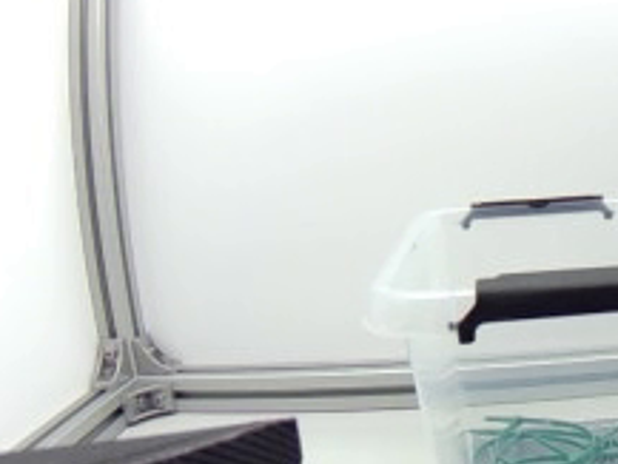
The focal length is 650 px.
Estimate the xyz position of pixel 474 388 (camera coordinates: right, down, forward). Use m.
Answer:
(0.063, 0.061, 0.239)

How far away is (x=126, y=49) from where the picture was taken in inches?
26.29

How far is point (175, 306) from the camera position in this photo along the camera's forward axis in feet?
2.270

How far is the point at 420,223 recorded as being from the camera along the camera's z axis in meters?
0.447

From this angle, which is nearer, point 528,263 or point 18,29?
point 528,263

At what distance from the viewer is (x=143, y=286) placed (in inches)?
27.48

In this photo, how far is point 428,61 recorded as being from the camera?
58.8 centimetres

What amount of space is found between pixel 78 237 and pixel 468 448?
1.696 feet

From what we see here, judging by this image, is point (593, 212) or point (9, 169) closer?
point (593, 212)

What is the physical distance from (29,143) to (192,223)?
192 mm

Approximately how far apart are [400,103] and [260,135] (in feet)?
0.466

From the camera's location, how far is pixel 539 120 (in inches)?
22.40

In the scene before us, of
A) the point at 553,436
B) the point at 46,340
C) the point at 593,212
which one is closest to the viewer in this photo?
the point at 553,436

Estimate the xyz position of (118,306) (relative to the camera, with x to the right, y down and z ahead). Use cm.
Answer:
(-20.7, 7.5, 66.8)

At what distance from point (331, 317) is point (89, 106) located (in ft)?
1.094

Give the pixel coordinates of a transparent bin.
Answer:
(445, 380)

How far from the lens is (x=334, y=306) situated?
2.118 feet

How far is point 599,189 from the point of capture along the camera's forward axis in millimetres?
563
